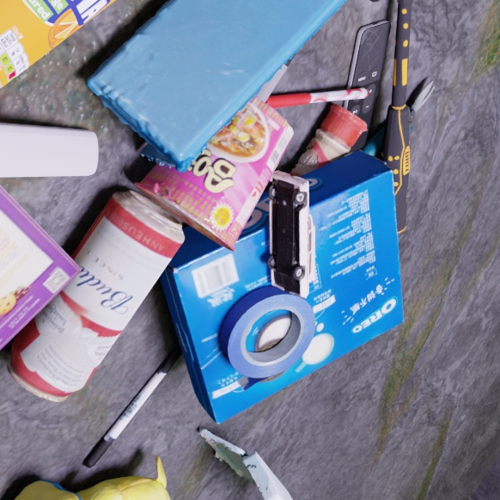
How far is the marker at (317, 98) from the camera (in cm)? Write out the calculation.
Edges: (265, 102), (369, 92)
Real size parallel to the image plane ≈ 9.8 cm
Size in the image = √((369 − 265)² + (102 − 92)²) = 104 px
Focal length ≈ 790 px
Distance from the camera = focal length × real size / size in the image = 790 × 9.8 / 104 = 74.4 cm
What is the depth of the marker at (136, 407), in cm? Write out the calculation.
Edges: (179, 351), (85, 467)
Real size parallel to the image plane ≈ 15.2 cm
Size in the image = √((179 − 85)² + (467 − 351)²) = 149 px
Distance from the camera = focal length × real size / size in the image = 790 × 15.2 / 149 = 80.6 cm
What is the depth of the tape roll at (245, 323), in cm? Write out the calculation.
Edges: (230, 364), (306, 299)
Real size parallel to the image plane ≈ 9.2 cm
Size in the image = √((306 − 230)² + (364 − 299)²) = 100 px
Distance from the camera = focal length × real size / size in the image = 790 × 9.2 / 100 = 72.7 cm
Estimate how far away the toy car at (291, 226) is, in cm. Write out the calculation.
Edges: (292, 176), (290, 293)
Real size parallel to the image plane ≈ 10.2 cm
Size in the image = √((292 − 290)² + (293 − 176)²) = 117 px
Distance from the camera = focal length × real size / size in the image = 790 × 10.2 / 117 = 68.9 cm
